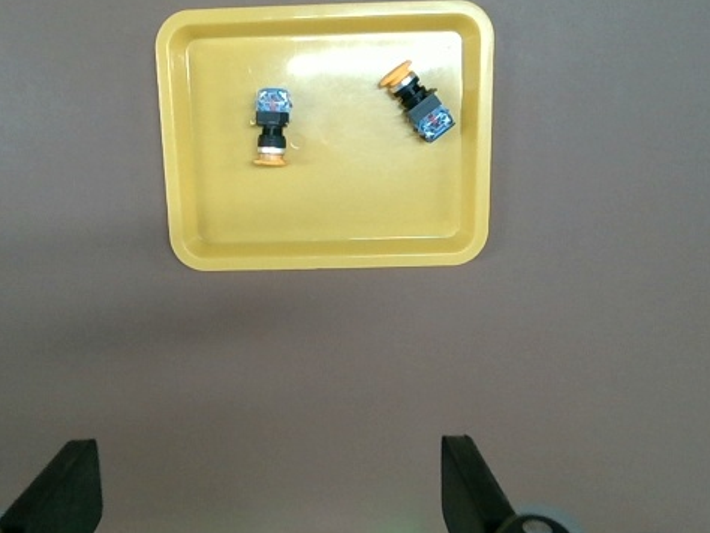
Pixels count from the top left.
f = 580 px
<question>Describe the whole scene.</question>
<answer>A shiny yellow tray sits on a plain grey-brown surface, holding two small parts with orange-yellow caps, black middles and blue ends. Two dark gripper fingers show at the bottom corners of the view.</answer>
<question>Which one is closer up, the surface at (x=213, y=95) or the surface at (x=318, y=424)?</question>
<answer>The nearer one is the surface at (x=213, y=95).</answer>
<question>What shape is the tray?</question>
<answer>Rectangle with rounded corners</answer>
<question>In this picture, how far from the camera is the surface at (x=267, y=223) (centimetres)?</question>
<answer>That's 62.4 cm.</answer>
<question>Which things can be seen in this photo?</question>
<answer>Tray, two push-button-like parts, gripper fingers</answer>
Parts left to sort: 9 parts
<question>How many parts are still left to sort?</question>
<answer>There are 9 parts left to sort.</answer>
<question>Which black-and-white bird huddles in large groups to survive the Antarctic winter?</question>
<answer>The emperor penguin</answer>
